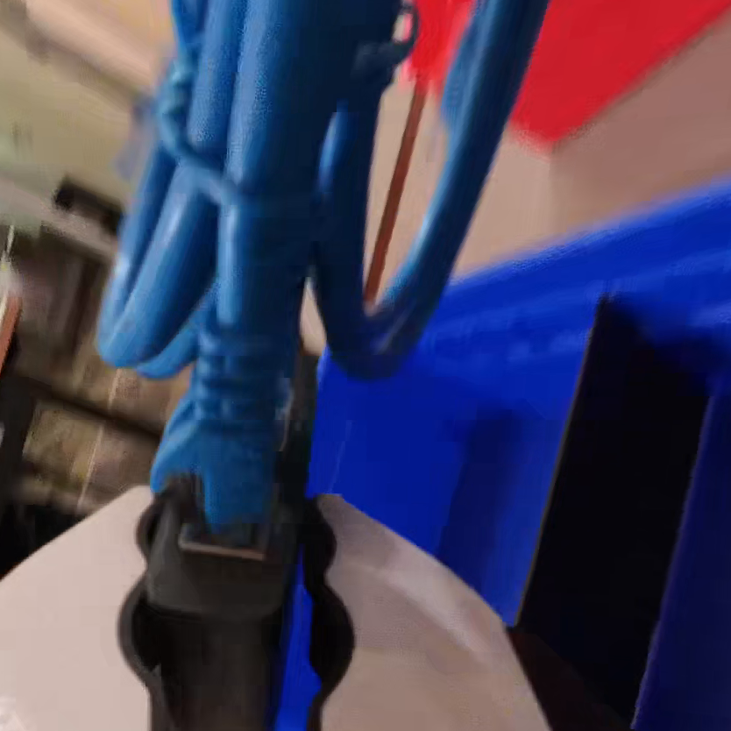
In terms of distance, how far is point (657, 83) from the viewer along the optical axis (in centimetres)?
44.6

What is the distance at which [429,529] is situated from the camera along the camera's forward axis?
1.317ft

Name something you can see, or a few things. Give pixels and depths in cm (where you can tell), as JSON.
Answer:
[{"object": "black coupler", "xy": [208, 585], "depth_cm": 8.4}, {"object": "blue cable", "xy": [244, 75]}]

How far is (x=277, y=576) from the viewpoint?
0.087 metres

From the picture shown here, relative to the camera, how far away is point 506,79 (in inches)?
4.29
